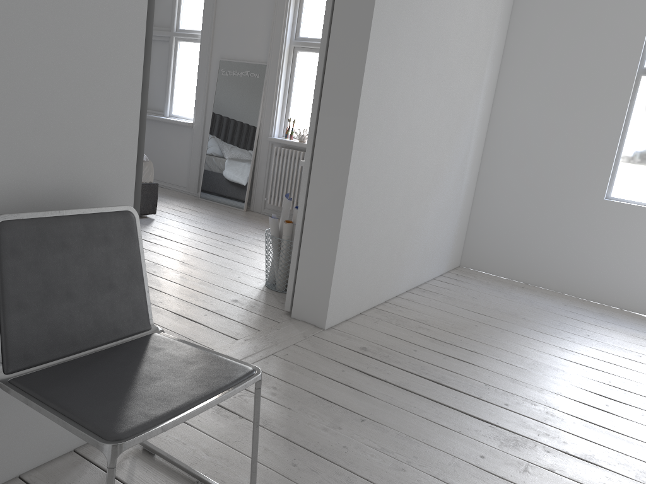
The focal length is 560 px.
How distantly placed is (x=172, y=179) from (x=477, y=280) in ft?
12.7

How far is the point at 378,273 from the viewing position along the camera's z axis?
136 inches

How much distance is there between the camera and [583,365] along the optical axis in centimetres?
306

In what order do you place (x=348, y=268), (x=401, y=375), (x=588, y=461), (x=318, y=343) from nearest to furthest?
(x=588, y=461) → (x=401, y=375) → (x=318, y=343) → (x=348, y=268)

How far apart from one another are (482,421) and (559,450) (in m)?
0.30

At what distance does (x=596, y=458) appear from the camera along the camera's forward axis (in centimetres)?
214

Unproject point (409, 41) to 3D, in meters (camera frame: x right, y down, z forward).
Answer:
(0.47, -1.09, 3.06)

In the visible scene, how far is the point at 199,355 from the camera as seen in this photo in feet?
4.88

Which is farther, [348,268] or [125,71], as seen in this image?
[348,268]

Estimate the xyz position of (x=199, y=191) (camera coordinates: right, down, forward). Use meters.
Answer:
(-1.43, -0.56, 6.47)

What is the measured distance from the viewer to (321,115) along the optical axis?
9.44 feet

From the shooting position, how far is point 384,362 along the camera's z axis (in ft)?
8.93

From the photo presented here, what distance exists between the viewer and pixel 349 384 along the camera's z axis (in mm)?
2435

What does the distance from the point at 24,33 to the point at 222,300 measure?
6.85ft

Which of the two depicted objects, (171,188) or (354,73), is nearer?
(354,73)

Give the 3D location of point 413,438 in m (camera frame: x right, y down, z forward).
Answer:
(0.34, 0.74, 2.08)

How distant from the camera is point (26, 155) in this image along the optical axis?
1.40 m

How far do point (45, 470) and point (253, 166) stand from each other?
182 inches

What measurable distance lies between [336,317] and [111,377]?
73.9 inches

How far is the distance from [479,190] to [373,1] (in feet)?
8.17

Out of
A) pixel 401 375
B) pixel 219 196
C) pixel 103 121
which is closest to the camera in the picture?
pixel 103 121

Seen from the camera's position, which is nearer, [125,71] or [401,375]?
[125,71]

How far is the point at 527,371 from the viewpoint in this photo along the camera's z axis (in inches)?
112
